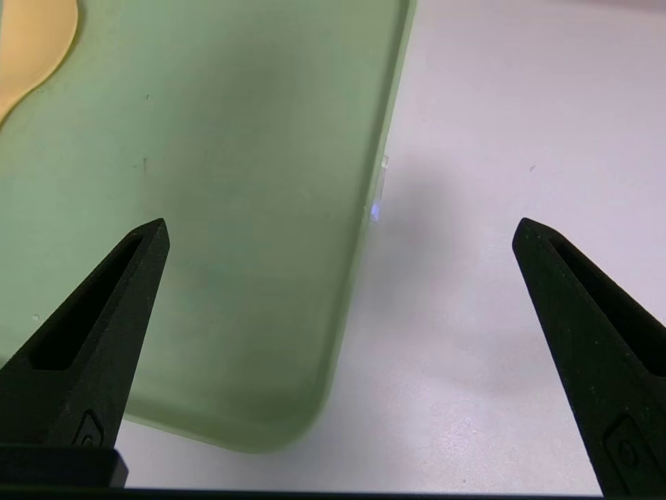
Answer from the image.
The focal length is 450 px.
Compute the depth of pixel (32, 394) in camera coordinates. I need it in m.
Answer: 0.064
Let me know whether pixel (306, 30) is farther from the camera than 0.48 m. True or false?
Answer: False
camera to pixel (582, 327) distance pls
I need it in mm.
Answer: 90
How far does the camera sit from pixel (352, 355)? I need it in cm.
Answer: 20.3
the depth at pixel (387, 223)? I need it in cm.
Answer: 20.6
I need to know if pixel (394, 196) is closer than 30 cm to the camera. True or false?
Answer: True
